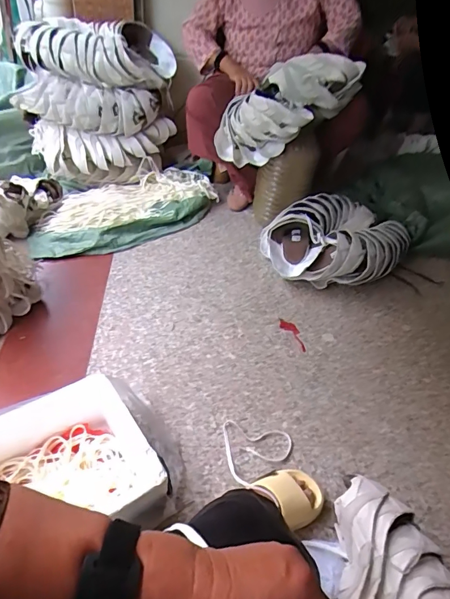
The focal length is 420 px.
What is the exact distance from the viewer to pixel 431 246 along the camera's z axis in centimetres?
141.2

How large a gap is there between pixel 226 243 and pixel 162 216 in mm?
238

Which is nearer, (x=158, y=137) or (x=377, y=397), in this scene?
(x=377, y=397)

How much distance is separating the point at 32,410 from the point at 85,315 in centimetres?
38.3

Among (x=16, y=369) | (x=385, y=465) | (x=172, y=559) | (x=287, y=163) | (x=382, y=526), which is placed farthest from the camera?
(x=287, y=163)

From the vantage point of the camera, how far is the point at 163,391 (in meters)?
0.976

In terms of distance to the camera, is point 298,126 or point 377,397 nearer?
point 377,397

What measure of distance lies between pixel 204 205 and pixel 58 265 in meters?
0.542

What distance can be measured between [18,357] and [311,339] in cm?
75.4

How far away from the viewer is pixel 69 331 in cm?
106.9

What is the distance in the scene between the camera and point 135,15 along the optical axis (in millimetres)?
1277

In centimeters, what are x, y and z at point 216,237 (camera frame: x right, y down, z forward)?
(-3.0, -21.2, 142.7)

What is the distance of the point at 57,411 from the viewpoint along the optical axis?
77.3 cm

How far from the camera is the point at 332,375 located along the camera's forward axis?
3.458ft

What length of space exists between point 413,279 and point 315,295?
33.9cm

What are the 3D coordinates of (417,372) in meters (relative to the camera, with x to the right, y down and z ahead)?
(0.501, 0.191, 1.086)

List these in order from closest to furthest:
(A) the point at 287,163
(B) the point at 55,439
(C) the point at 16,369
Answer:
(B) the point at 55,439
(C) the point at 16,369
(A) the point at 287,163

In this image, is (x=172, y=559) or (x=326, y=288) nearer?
(x=172, y=559)

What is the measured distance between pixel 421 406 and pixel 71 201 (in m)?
1.243

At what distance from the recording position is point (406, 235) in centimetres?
136.6

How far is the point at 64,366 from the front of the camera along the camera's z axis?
100.1 centimetres

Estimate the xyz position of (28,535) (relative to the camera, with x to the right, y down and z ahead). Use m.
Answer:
(-0.122, 0.147, 0.259)

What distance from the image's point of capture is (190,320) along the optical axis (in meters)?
1.145
